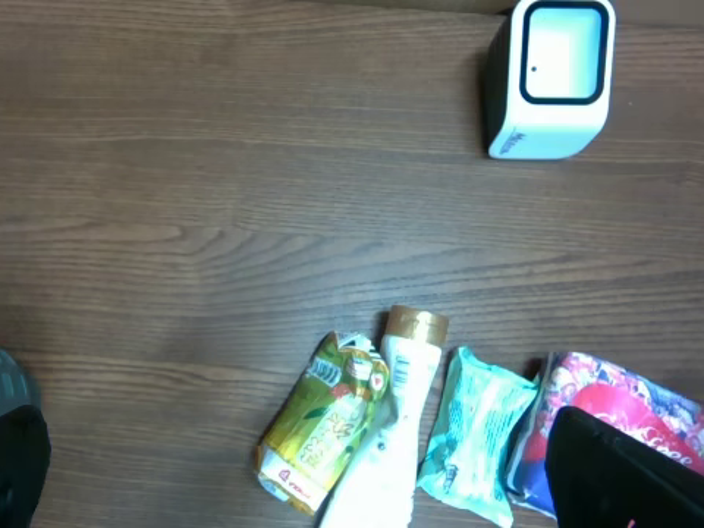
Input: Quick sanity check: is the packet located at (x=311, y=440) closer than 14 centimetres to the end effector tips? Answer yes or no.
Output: no
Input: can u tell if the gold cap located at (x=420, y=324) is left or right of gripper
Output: right
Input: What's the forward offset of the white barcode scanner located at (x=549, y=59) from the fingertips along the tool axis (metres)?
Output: 0.368 metres
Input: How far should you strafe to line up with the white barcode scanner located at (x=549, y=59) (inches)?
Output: right 8.7 inches
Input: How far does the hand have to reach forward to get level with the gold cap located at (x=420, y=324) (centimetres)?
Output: 24.6 centimetres
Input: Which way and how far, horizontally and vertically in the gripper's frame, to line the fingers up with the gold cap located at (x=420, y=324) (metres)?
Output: right 0.103 metres / down 0.134 metres
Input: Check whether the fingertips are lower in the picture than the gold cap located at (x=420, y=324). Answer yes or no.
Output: yes
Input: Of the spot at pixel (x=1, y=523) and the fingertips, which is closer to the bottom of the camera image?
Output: the spot at pixel (x=1, y=523)
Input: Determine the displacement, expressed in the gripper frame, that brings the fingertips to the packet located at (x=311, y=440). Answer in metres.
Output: right 0.017 metres / down 0.205 metres / forward 0.194 metres
